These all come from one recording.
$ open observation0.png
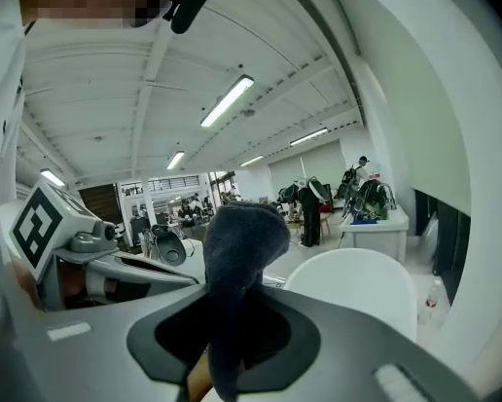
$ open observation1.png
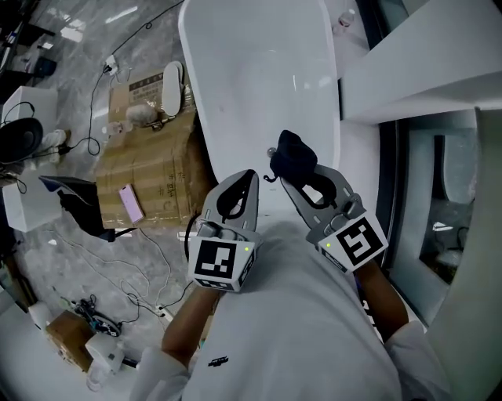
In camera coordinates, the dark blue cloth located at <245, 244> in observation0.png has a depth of 8.6 centimeters.
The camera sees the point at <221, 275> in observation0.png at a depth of 8.1 centimeters.
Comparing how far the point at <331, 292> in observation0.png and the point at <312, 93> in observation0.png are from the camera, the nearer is the point at <331, 292> in observation0.png.
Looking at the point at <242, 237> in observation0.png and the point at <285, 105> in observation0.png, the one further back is the point at <285, 105> in observation0.png.
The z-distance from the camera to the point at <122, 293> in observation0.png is 8.6 centimeters.
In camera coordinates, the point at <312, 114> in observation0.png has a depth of 337.7 centimeters.
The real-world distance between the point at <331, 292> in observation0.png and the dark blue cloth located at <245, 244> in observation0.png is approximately 108.2 centimeters.
